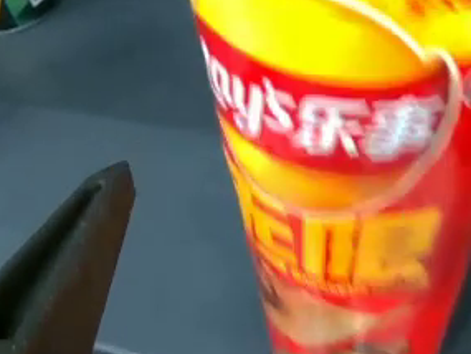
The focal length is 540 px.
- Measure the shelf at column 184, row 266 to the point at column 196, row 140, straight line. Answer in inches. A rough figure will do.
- Just about 3 inches.
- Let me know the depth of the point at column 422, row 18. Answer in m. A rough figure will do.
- Close to 0.07 metres.
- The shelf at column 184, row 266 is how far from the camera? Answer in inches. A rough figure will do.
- 10 inches.
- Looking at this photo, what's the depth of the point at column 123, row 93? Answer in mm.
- I'd say 363 millimetres.
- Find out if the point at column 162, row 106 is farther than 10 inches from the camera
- Yes
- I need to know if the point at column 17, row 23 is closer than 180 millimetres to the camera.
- No
